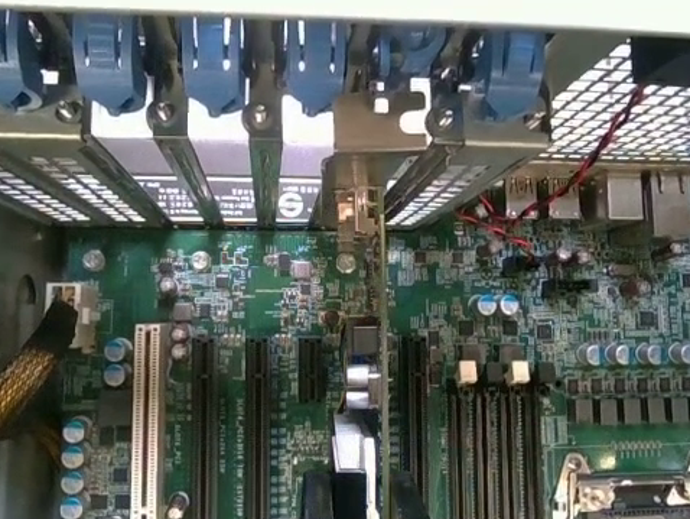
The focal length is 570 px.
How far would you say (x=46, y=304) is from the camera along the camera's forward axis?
0.638 ft

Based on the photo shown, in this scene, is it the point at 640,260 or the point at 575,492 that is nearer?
the point at 575,492

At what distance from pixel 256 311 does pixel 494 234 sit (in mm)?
105

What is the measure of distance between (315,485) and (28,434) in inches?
5.11

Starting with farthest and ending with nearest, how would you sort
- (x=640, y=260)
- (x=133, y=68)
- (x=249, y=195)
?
1. (x=640, y=260)
2. (x=249, y=195)
3. (x=133, y=68)

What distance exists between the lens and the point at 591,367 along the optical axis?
0.241 meters

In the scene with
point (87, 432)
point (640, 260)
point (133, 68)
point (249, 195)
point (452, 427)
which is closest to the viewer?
point (133, 68)

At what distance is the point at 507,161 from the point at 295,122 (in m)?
0.053

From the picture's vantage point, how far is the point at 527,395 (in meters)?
0.232

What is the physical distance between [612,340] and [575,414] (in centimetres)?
3.6

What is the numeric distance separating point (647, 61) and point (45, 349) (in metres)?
0.162

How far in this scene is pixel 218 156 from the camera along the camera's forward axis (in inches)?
5.41

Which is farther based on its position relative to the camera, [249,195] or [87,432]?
[87,432]

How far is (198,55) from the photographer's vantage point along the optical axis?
10.8cm

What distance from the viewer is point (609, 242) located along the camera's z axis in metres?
0.249

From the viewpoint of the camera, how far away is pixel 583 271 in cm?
24.6

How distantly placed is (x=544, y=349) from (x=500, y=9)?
7.10 inches

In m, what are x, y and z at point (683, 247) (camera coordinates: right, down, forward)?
(0.146, -0.005, 0.253)

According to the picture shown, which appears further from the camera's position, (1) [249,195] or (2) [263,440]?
(2) [263,440]

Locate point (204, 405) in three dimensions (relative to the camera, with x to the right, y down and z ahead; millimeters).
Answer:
(-54, 56, 215)

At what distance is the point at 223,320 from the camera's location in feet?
0.735

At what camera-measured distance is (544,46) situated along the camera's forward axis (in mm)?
118

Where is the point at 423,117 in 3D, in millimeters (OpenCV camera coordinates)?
(18, -32, 130)
